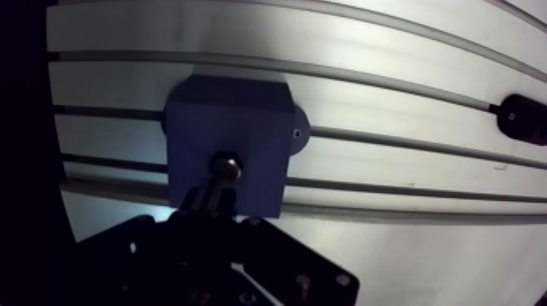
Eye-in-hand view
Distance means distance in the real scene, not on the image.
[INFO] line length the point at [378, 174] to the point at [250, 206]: 13.5 centimeters
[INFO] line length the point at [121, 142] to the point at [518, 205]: 45.6 centimeters
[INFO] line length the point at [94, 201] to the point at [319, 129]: 22.2 centimeters
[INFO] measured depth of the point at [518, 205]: 30.2 centimeters
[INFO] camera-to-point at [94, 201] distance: 26.8 centimeters
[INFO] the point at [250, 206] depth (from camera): 20.0 centimeters
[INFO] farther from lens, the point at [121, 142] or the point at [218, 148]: the point at [121, 142]
